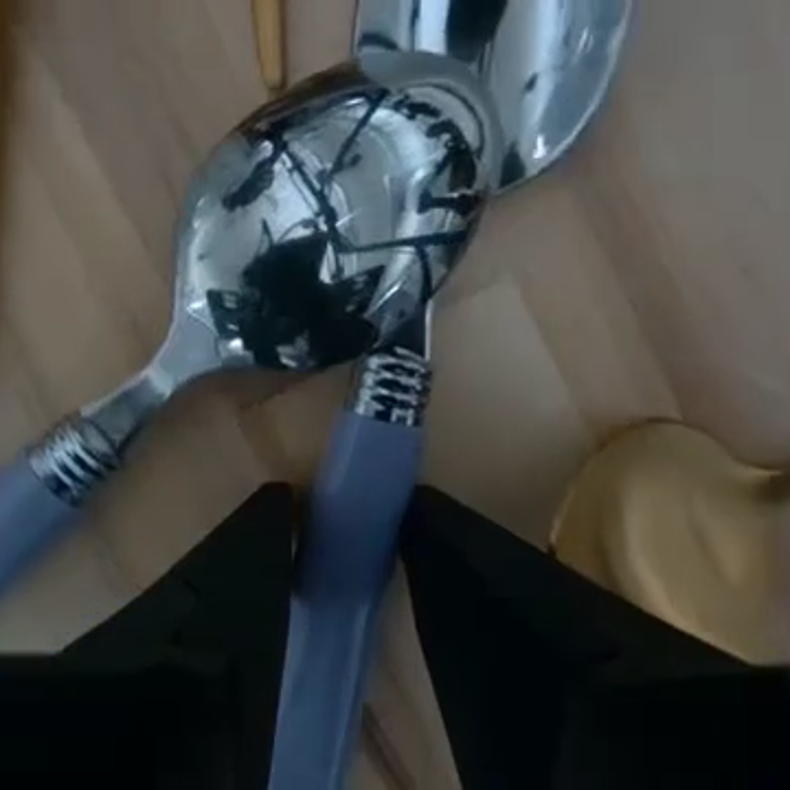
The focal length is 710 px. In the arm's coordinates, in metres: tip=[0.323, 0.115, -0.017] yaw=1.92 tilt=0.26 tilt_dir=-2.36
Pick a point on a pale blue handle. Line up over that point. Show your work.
Pale blue handle: at (343, 573)
Where the gripper would land: (362, 525)
Offset right in the picture ≈ -0.002 m
Offset up in the picture ≈ -0.003 m
Picture right, in the arm's axes = (cos(yaw), sin(yaw)) = (cos(1.92), sin(1.92)) = (-0.342, 0.940)
Picture up, in the arm's axes = (-sin(yaw), cos(yaw)) = (-0.940, -0.342)
Move = offset right × picture right + offset up × picture up = -0.002 × (-0.342, 0.940) + (-0.003) × (-0.940, -0.342) = (0.004, -0.001) m
Goal = tip + move = (0.323, 0.115) + (0.004, -0.001) = (0.327, 0.114) m
Length of the move = √(0.004² + (-0.001)²) = 0.004 m
Lined up to begin with (within 0.02 m)? 0.004 < 0.02, so yes
